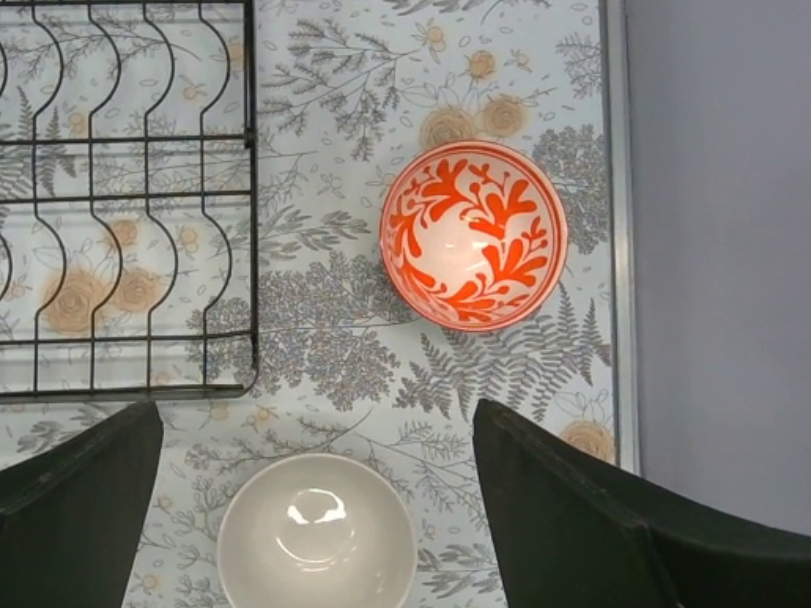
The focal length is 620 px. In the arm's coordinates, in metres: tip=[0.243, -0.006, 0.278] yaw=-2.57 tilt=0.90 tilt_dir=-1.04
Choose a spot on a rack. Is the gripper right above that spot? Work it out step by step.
Rack: at (40, 170)
Spot straight below the gripper: (304, 371)
Gap right in the picture ≈ -0.178 m
Gap up in the picture ≈ 0.136 m
Picture right, in the arm's axes = (cos(yaw), sin(yaw)) = (cos(-2.57), sin(-2.57)) = (-0.841, -0.541)
Picture up, in the arm's axes = (-sin(yaw), cos(yaw)) = (0.541, -0.841)
Move = gap right * picture right + gap up * picture up = -0.178 * (-0.841, -0.541) + 0.136 * (0.541, -0.841) = (0.223, -0.018) m
Goal = tip + move = (0.243, -0.006) + (0.223, -0.018) = (0.466, -0.024) m
Length of the move = sqrt(0.223^2 + (-0.018)^2) = 0.224 m
Lined up (within 0.02 m)? 0.224 >= 0.02, so no
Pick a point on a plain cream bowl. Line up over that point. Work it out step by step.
Plain cream bowl: at (317, 552)
Spot straight below the gripper: (304, 371)
Gap right in the picture ≈ 0.008 m
Gap up in the picture ≈ -0.121 m
Picture right, in the arm's axes = (cos(yaw), sin(yaw)) = (cos(-2.57), sin(-2.57)) = (-0.841, -0.541)
Picture up, in the arm's axes = (-sin(yaw), cos(yaw)) = (0.541, -0.841)
Move = gap right * picture right + gap up * picture up = 0.008 * (-0.841, -0.541) + (-0.121) * (0.541, -0.841) = (-0.072, 0.097) m
Goal = tip + move = (0.243, -0.006) + (-0.072, 0.097) = (0.171, 0.091) m
Length of the move = sqrt((-0.072)^2 + 0.097^2) = 0.121 m
Lined up before the move (within 0.02 m)? 0.121 >= 0.02, so no
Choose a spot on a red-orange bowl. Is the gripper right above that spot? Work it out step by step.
Red-orange bowl: at (474, 233)
Spot straight below the gripper: (304, 371)
Gap right in the picture ≈ 0.114 m
Gap up in the picture ≈ 0.092 m
Picture right, in the arm's axes = (cos(yaw), sin(yaw)) = (cos(-2.57), sin(-2.57)) = (-0.841, -0.541)
Picture up, in the arm's axes = (-sin(yaw), cos(yaw)) = (0.541, -0.841)
Move = gap right * picture right + gap up * picture up = 0.114 * (-0.841, -0.541) + 0.092 * (0.541, -0.841) = (-0.046, -0.139) m
Goal = tip + move = (0.243, -0.006) + (-0.046, -0.139) = (0.197, -0.145) m
Length of the move = sqrt((-0.046)^2 + (-0.139)^2) = 0.146 m
Lined up (within 0.02 m)? 0.146 >= 0.02, so no
